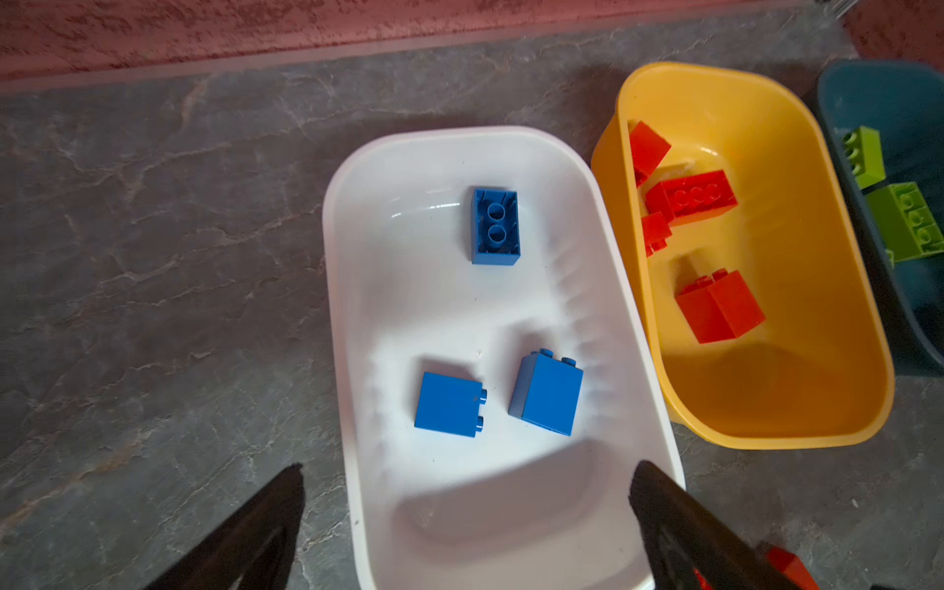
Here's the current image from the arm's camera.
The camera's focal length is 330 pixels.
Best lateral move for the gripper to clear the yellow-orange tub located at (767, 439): left.
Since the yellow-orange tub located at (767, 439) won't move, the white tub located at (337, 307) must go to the right in the image to meet it.
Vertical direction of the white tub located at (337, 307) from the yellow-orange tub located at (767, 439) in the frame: up
